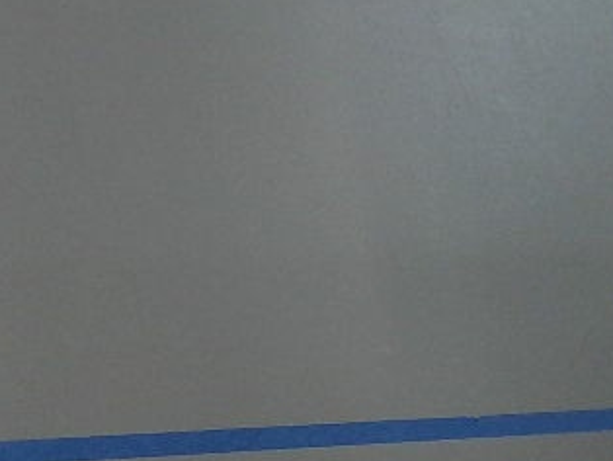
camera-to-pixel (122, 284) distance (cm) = 39.0
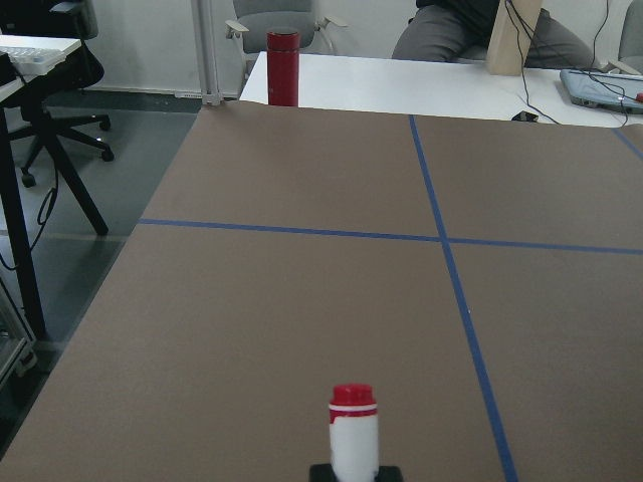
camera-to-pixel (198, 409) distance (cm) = 41.0
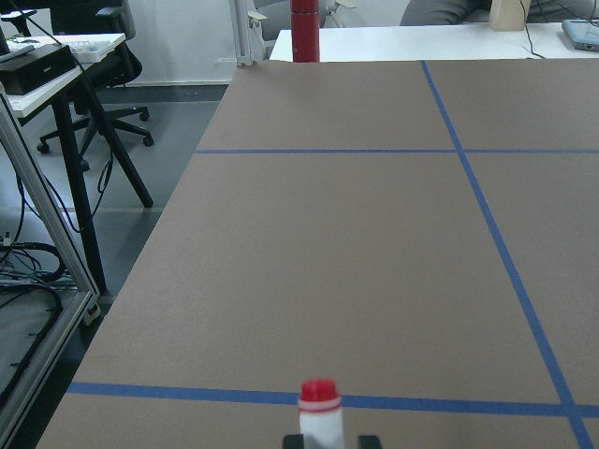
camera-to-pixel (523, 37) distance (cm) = 134.2
